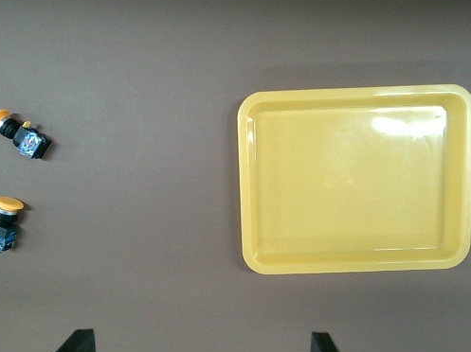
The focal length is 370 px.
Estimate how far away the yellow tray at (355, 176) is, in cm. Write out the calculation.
Physical size ≈ 26.7 cm
Edge pixels: (355, 88), (361, 271)
Apparent size = √((361 − 355)² + (271 − 88)²) = 183 px
Distance = focal length × physical size / apparent size = 370 × 26.7 / 183 = 54.0 cm
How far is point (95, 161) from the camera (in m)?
0.560
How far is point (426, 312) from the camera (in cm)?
57.3
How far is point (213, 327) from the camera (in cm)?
58.4
